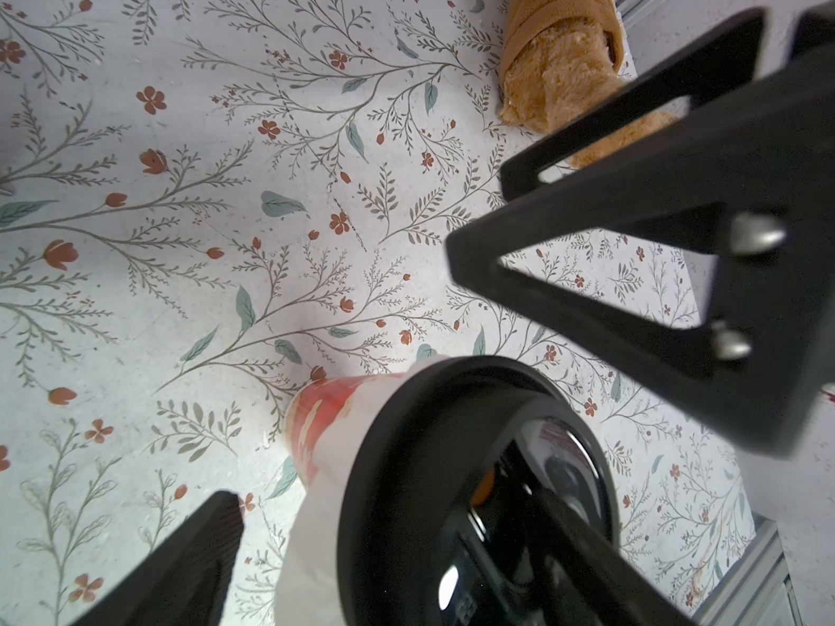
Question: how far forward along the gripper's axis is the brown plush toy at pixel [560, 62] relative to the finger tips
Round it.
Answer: About 29 centimeters along the axis.

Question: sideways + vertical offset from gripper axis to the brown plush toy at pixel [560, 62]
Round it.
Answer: 14 centimeters to the right and 12 centimeters up in the gripper's frame.

